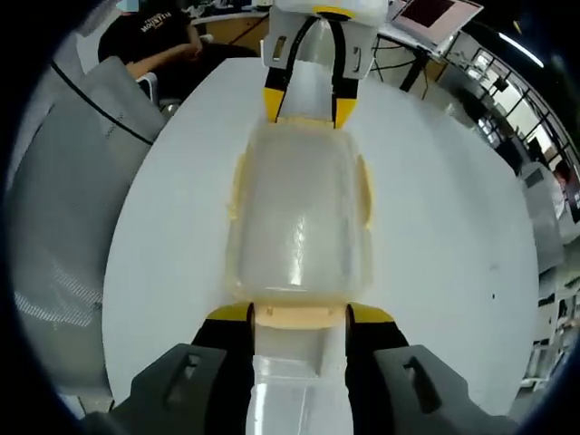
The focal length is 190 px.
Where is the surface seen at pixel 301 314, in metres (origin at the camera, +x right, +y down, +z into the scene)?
(0.003, 0.058, 0.110)

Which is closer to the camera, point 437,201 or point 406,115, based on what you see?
point 437,201

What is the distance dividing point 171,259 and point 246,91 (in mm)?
285

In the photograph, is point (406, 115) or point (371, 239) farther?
point (406, 115)

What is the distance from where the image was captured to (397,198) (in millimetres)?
220

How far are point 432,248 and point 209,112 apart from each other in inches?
14.59

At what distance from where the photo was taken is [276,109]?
0.166 metres

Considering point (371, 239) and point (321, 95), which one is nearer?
point (371, 239)

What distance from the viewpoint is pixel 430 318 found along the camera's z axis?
0.169 metres

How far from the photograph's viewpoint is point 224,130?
8.89 inches

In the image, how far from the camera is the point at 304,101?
0.879 ft

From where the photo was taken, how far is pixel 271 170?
0.494 feet

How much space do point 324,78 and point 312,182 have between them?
1.035 ft

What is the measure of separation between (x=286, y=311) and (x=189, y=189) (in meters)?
0.165

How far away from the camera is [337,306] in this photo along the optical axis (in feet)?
0.369

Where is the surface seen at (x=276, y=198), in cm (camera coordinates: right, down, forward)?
(-1.5, -1.7, 14.3)

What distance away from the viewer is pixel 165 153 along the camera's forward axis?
203 mm

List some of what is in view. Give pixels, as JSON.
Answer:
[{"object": "clear plastic container", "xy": [299, 227]}, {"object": "laptop", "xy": [435, 14]}, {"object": "seated person", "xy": [149, 41]}, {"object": "grey mesh chair", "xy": [63, 208]}]
